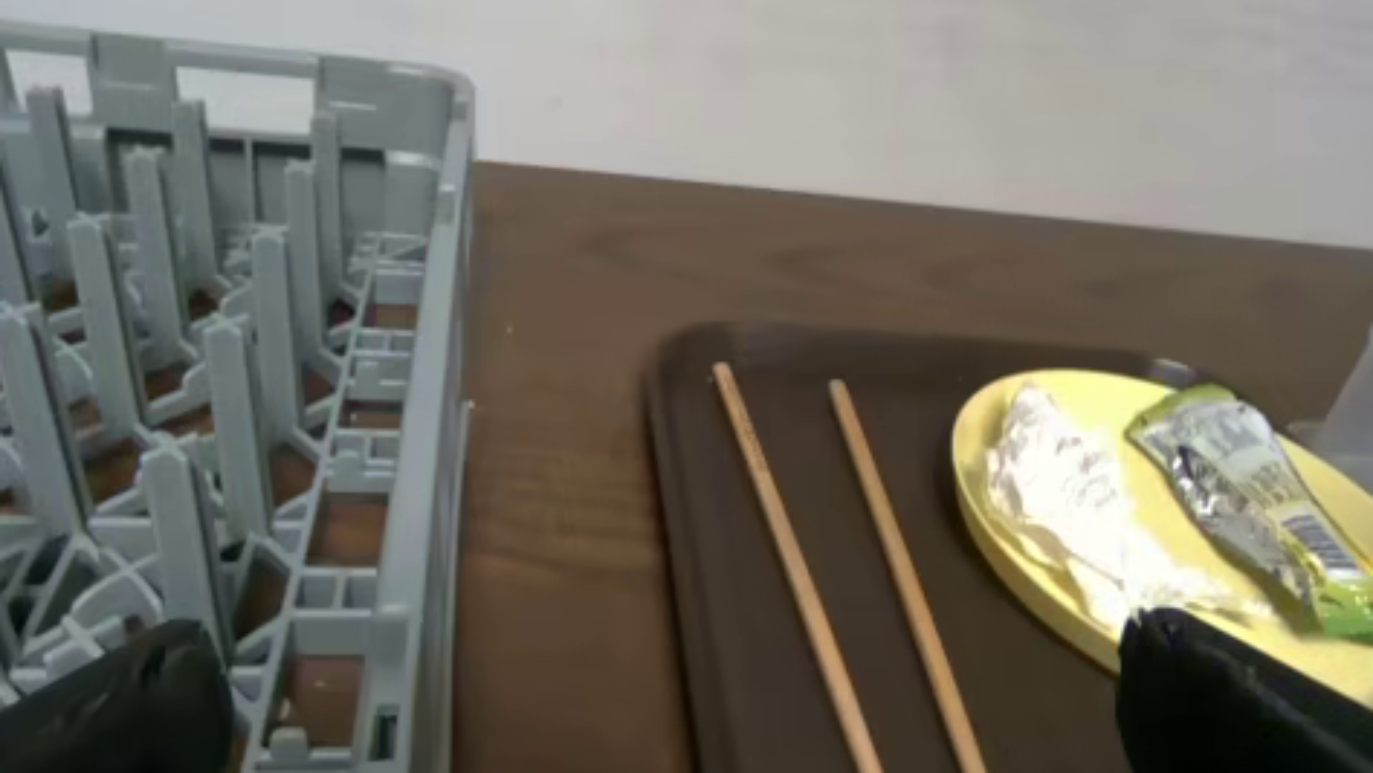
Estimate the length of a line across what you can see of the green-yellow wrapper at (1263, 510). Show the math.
Physical span ≈ 12.2 cm
Opposite edges: (1171, 397), (1370, 641)
Apparent span = √((1370 - 1171)² + (641 - 397)²) = 315 px
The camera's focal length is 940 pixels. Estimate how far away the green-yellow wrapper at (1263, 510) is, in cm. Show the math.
Distance from the camera = focal length × physical span / apparent span = 940 × 12.2 / 315 = 36.4 cm
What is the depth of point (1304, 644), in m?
0.327
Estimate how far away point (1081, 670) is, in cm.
30.9
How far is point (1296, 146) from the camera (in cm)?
64.4
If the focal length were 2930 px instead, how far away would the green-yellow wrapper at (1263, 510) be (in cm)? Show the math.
Distance from the camera = focal length × physical span / apparent span = 2930 × 12.2 / 315 = 113.5 cm
